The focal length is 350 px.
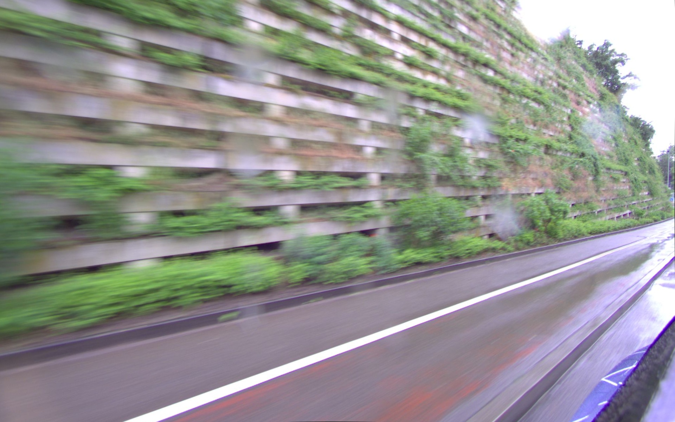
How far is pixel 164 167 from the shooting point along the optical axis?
476cm

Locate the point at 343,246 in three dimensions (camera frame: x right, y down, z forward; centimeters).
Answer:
(19, 68, 621)

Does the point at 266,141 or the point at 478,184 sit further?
the point at 478,184

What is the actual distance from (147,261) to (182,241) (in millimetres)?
868

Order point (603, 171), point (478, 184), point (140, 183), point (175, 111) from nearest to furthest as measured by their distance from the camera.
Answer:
point (140, 183) < point (175, 111) < point (478, 184) < point (603, 171)

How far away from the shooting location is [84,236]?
166 inches

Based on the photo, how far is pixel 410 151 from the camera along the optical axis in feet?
28.8

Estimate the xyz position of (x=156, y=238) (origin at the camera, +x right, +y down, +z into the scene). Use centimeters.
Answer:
(-232, 40, 459)

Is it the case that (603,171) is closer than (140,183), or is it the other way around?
(140,183)

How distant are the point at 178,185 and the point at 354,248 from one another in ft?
9.76

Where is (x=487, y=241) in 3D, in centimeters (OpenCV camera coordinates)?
(426, 91, 964)

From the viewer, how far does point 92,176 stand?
14.3 ft

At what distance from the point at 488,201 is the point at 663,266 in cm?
439

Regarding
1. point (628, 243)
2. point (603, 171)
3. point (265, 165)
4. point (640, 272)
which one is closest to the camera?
point (265, 165)

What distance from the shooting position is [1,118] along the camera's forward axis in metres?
4.00

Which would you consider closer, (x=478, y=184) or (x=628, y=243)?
(x=478, y=184)

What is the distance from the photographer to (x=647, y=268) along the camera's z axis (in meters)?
7.83

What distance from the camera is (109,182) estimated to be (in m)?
4.40

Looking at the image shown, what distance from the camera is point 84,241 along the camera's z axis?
4.10 m

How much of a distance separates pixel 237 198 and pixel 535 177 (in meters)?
13.4

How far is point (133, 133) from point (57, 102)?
0.84m

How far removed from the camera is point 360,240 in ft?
24.1

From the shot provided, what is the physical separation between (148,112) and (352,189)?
12.7 feet
